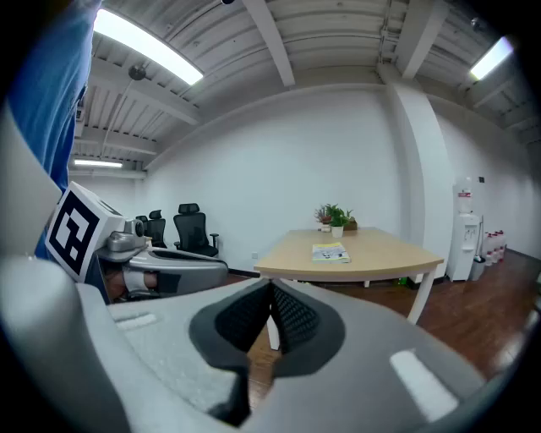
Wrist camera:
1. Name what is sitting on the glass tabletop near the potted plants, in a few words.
The tabletop is wood-coloured, not glass; a magazine.
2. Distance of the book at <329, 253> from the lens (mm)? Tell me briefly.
The scene depth at the book at <329, 253> is 660 millimeters.
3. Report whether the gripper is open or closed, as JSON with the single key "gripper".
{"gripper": "closed"}
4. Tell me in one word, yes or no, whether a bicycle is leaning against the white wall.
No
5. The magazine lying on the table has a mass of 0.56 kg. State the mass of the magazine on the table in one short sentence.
The magazine has a mass of 0.56 kg.
